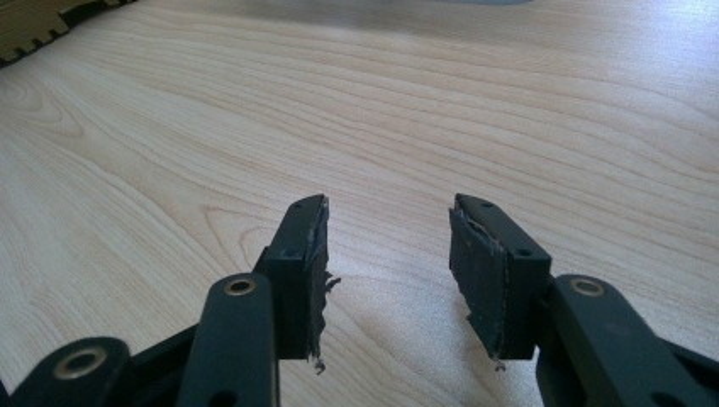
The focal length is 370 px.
By my estimate, the spot at x=89, y=129 is 0.25 m from the camera.
Of the spot at x=558, y=340 and the spot at x=353, y=350, the shallower in depth is the spot at x=558, y=340.
The estimated depth of the spot at x=445, y=129 from the camera is 0.17 m.
From where the picture was taken, the spot at x=555, y=128 is about 0.15 m away.
The spot at x=397, y=82 lies at roughly 0.19 m from the camera.
